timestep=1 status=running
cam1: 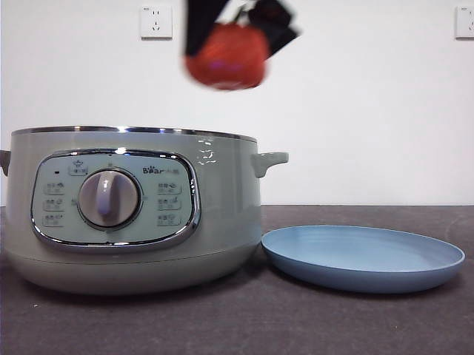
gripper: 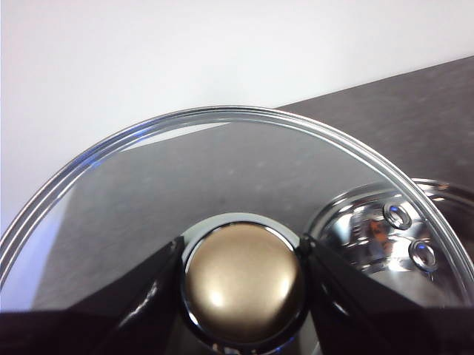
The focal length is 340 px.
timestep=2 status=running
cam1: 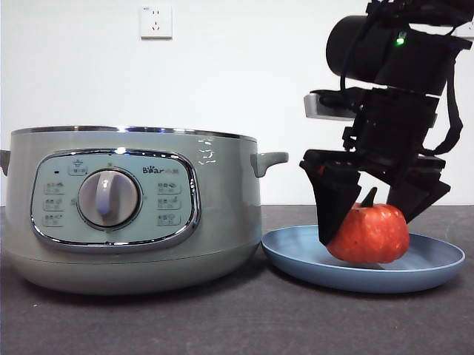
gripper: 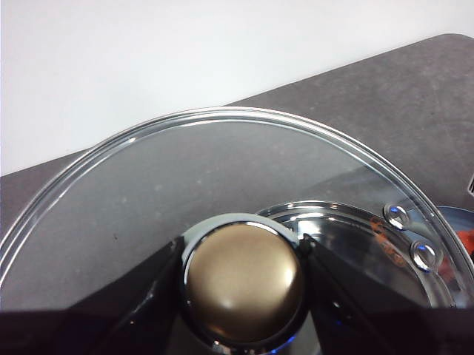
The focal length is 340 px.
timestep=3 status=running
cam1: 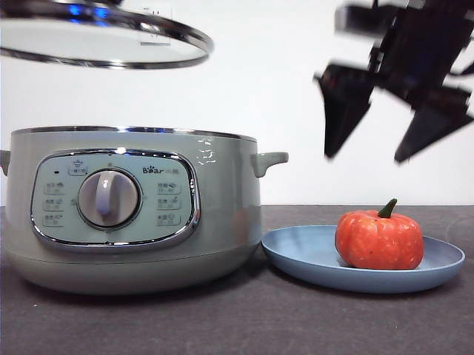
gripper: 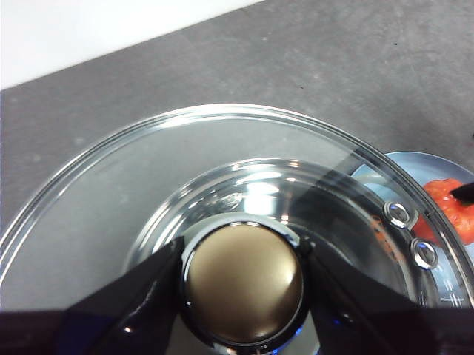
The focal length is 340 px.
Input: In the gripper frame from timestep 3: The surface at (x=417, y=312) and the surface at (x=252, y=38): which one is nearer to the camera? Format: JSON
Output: {"result": "surface at (x=417, y=312)"}
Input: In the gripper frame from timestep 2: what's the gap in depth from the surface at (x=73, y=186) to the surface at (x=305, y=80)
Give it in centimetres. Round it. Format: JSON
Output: {"result_cm": 72}
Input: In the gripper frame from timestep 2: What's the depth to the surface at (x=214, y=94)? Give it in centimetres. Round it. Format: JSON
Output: {"result_cm": 79}
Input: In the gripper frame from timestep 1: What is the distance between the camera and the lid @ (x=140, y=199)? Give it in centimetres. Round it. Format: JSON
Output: {"result_cm": 71}
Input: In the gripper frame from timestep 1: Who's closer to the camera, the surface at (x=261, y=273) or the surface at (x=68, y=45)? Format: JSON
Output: {"result": "surface at (x=261, y=273)"}
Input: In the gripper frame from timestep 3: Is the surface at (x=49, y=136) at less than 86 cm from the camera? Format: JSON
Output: {"result": true}
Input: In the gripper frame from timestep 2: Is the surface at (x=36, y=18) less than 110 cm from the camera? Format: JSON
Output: {"result": true}
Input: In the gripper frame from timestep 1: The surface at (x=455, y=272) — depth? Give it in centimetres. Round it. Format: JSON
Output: {"result_cm": 16}
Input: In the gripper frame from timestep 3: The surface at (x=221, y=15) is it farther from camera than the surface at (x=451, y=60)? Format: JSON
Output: {"result": true}
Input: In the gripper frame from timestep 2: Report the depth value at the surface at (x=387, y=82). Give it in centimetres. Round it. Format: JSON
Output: {"result_cm": 85}
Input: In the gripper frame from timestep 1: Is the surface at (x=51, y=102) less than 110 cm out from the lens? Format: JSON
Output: {"result": true}
